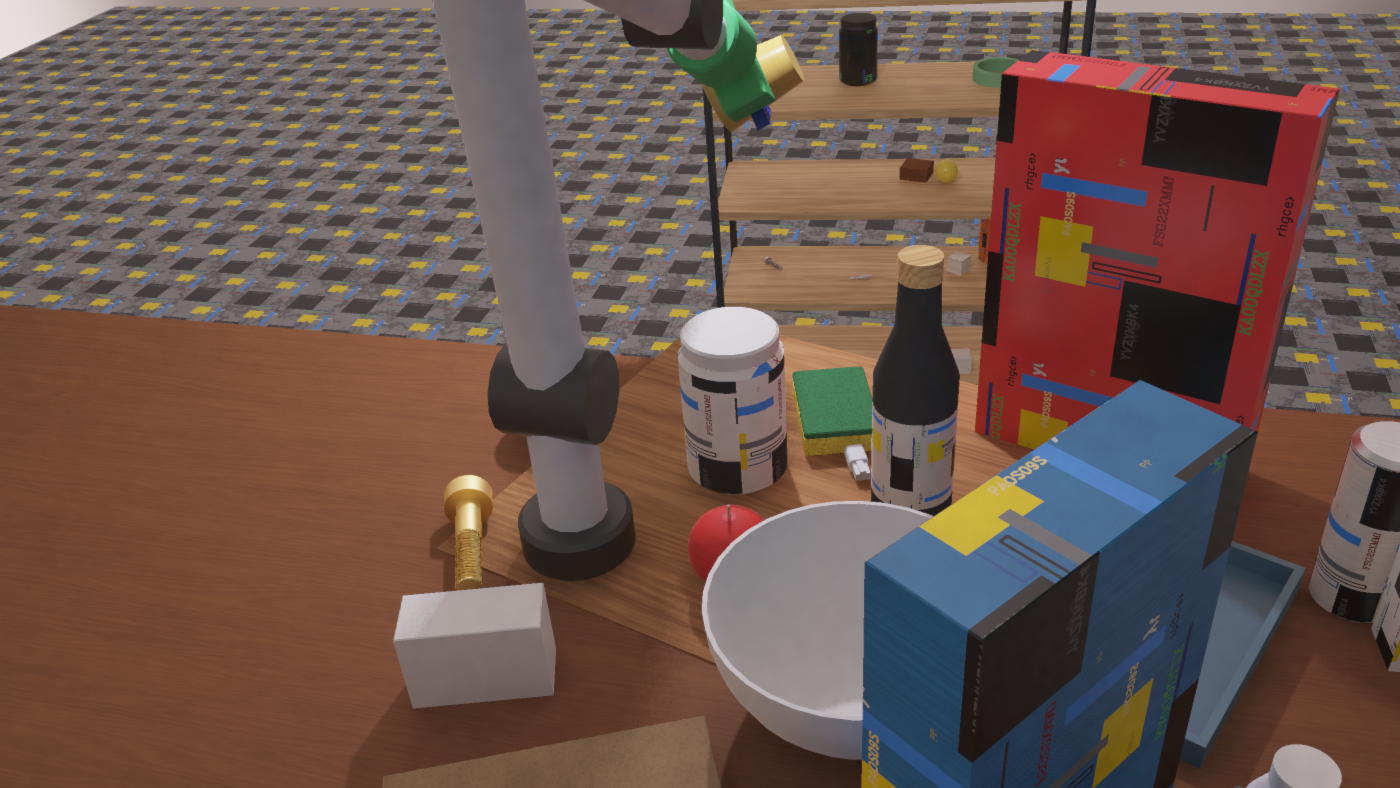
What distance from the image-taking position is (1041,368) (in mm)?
929

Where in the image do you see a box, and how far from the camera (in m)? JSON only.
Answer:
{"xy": [476, 645], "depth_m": 0.759}

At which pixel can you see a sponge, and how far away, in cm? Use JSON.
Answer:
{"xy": [833, 409], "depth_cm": 99.9}

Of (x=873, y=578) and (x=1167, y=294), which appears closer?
(x=873, y=578)

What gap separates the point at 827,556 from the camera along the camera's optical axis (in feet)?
2.669

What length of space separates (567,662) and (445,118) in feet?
12.669

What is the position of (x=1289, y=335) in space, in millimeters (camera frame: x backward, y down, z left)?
(-2778, -137, -1384)

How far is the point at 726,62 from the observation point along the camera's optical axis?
3.565 ft

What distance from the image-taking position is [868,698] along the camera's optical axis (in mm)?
510

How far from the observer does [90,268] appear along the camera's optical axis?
11.548 feet

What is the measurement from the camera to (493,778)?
0.701 m

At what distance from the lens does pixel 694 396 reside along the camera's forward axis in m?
0.905

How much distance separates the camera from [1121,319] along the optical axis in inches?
34.22

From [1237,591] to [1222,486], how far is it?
1.138ft

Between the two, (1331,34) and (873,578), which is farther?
(1331,34)

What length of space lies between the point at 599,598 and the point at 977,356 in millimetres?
1695

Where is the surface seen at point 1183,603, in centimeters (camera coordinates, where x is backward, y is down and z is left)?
(-54.9, 9.7, -22.4)

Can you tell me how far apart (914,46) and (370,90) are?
7.119 feet

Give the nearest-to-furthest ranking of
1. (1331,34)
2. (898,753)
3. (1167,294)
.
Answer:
(898,753), (1167,294), (1331,34)
